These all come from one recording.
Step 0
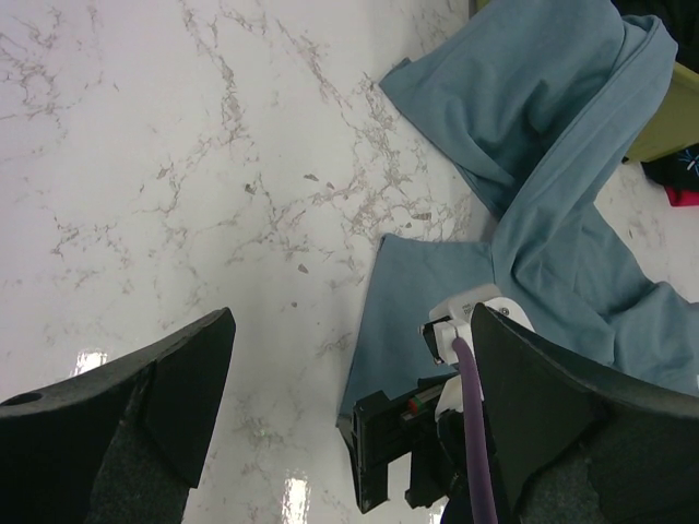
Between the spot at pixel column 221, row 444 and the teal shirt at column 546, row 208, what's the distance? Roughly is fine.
38 cm
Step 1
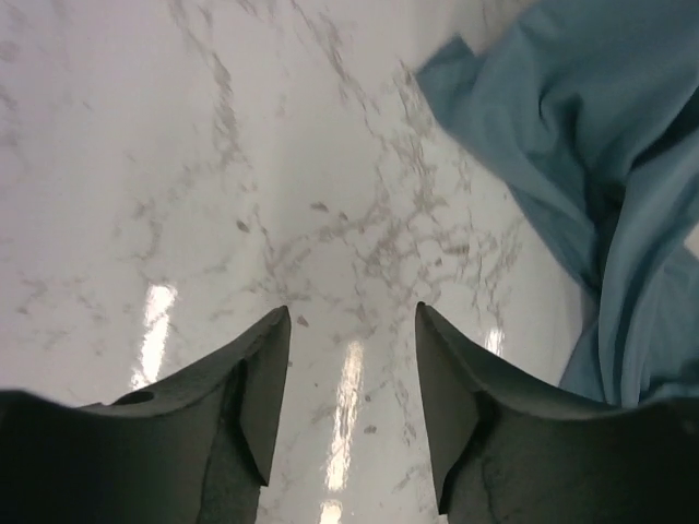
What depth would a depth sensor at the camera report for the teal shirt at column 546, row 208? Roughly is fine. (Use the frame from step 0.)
44 cm
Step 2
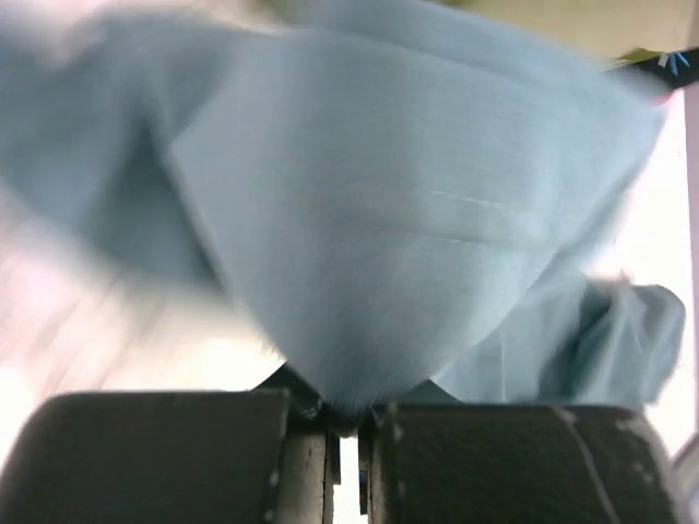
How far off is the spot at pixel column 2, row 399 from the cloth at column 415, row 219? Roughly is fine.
17 cm
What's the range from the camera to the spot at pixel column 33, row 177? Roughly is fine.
16 cm
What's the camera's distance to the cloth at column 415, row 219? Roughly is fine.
13 cm
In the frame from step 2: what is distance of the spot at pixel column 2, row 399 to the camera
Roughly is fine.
16 cm
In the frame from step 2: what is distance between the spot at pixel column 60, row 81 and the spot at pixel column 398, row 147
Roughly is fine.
14 cm
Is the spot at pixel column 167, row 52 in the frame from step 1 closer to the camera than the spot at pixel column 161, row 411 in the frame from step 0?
no
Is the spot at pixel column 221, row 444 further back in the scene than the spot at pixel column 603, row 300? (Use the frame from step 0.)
no
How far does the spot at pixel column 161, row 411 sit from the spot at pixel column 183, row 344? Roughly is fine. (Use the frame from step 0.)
2 cm
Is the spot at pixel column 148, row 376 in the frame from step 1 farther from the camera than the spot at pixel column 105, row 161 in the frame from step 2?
yes
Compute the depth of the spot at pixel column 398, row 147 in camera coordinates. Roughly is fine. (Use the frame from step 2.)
13 cm
